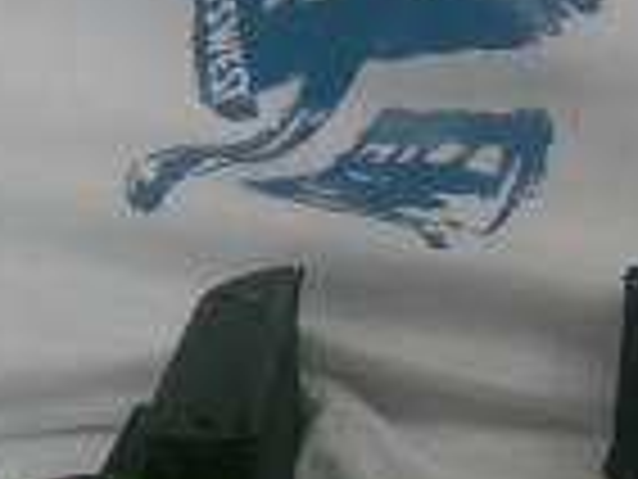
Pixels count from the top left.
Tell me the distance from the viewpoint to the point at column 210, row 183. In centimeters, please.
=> about 11.0 centimeters
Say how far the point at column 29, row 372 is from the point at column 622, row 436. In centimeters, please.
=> about 5.7 centimeters
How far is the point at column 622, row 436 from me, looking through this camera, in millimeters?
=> about 89 millimeters
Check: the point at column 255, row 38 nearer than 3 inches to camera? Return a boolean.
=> false
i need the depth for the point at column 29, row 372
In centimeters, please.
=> about 9.7 centimeters
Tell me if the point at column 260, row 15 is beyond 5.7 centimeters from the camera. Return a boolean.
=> true
